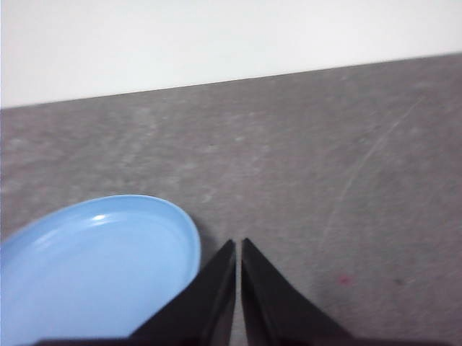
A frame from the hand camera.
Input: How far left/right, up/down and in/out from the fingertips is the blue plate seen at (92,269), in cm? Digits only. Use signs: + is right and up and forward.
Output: [-13, -11, +13]
